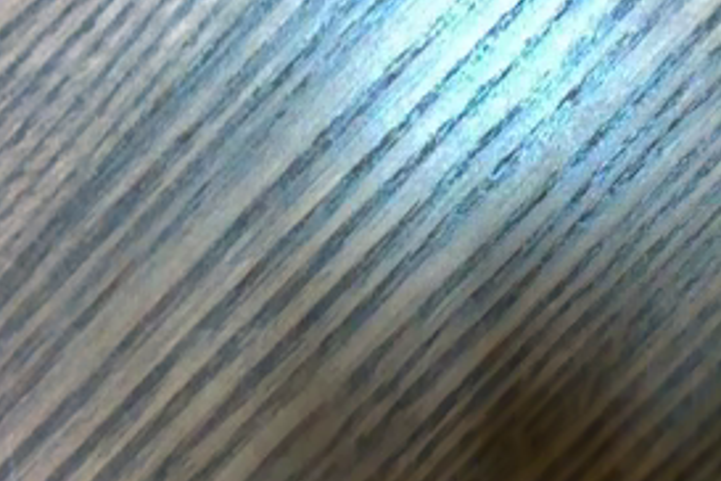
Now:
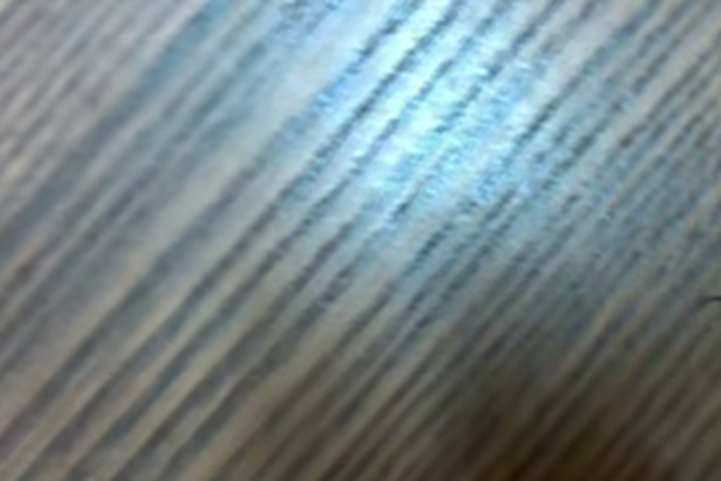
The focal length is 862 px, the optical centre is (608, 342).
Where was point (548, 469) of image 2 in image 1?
[705, 378]
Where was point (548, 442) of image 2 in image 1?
[707, 350]
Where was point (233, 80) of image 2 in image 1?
out of view
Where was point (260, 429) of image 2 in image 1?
[415, 317]
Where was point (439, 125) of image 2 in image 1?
[616, 9]
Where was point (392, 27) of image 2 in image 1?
out of view
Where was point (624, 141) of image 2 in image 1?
out of view
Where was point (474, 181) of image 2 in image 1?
[648, 70]
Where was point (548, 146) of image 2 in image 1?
out of view
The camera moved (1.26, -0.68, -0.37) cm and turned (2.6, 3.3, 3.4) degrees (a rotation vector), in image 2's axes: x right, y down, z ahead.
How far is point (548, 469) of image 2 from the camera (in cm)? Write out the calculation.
Same point in image 1: (705, 378)
Lens distortion: small
With the camera's turn undone = (705, 378) rotated by (-2.6, -3.3, -3.4) degrees = (658, 413)
Parallax in x = 658 - 548 = 110 px
Pixels from centre = 658 - 608 = 50 px
Depth = (focal length × move right - pixels from centre × move ahead) / parallax = (862 × 1.26 - 50 × (-0.37)) / 110 = (1086.12 - (-18.5)) / 110 = 1104.62 / 110 = 10.0 cm
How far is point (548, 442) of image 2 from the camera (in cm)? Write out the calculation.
Same point in image 1: (707, 350)
Lens distortion: small
With the camera's turn undone = (707, 350) rotated by (-2.6, -3.3, -3.4) degrees = (659, 385)
Parallax in x = 659 - 548 = 111 px
Pixels from centre = 659 - 608 = 51 px
Depth = (focal length × move right - pixels from centre × move ahead) / parallax = (862 × 1.26 - 51 × (-0.37)) / 111 = (1086.12 - (-18.87)) / 111 = 1104.99 / 111 = 10.0 cm
